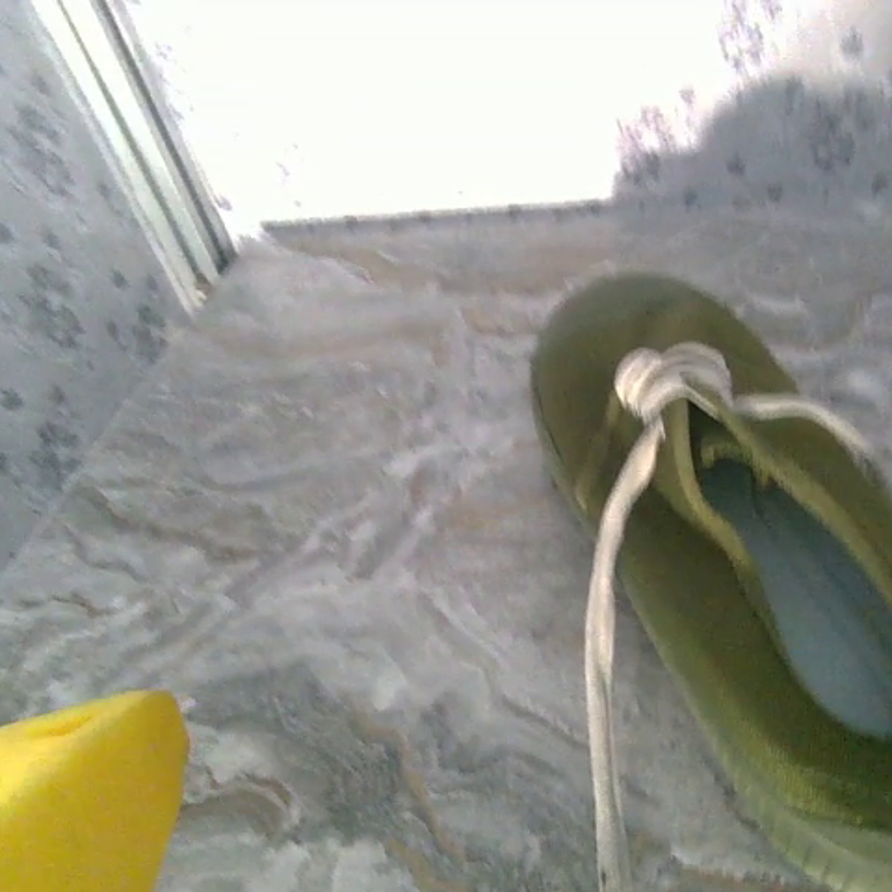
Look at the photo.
Would lining up on the shoe at [746, 558] mean heading right?
(1) No
(2) Yes
=> 2
Tell me the along-axis distance from the gripper's tips to the shoe at [746, 558].
(1) 4.5 in
(2) 9.3 in
=> 1
